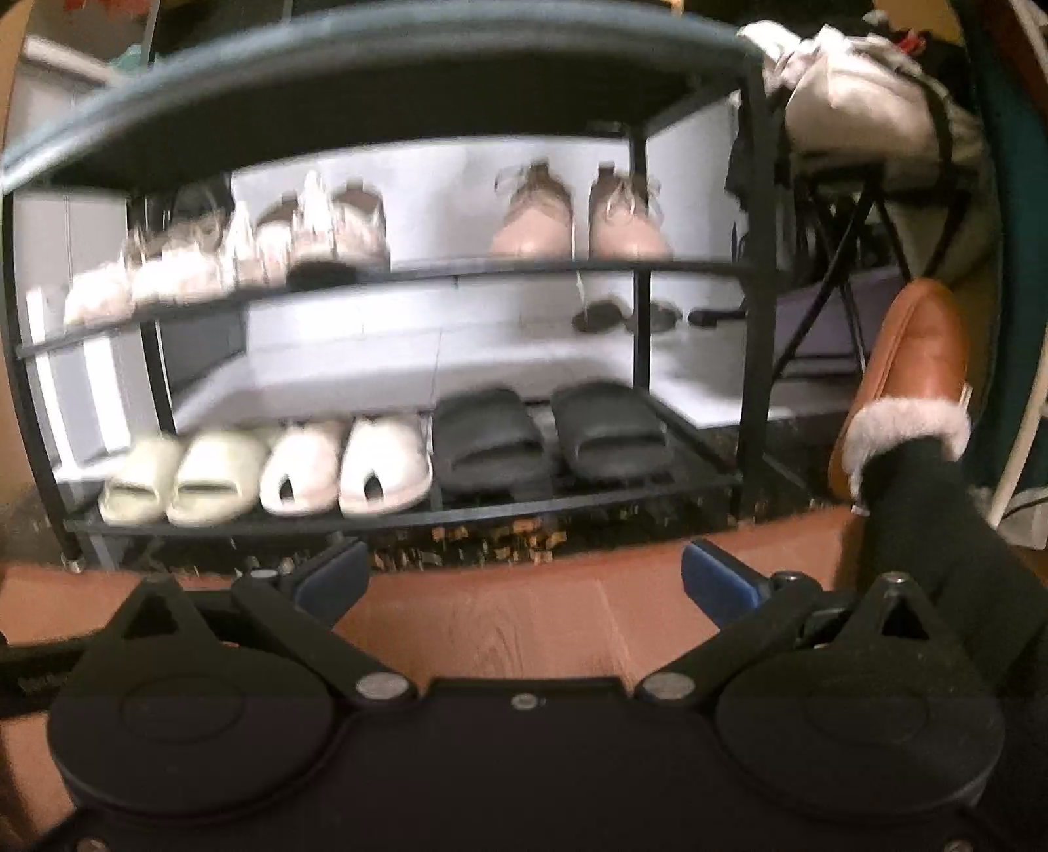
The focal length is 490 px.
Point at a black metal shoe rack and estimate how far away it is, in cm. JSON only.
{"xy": [376, 72], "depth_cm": 30.5}
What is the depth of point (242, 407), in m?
0.951
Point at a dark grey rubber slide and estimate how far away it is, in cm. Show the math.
Pixel: (613, 439)
Edges: (560, 444), (659, 420)
Span in pixels = √((659 - 560)² + (444 - 420)²) = 102 px
True span ≈ 10.7 cm
Depth = focal length × true span / span in pixels = 490 × 10.7 / 102 = 51.4 cm
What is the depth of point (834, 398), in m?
0.817
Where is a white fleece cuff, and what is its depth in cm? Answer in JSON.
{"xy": [889, 421], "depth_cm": 39.2}
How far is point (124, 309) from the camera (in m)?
0.336
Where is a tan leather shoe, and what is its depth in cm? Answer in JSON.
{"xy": [623, 229], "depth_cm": 40.6}
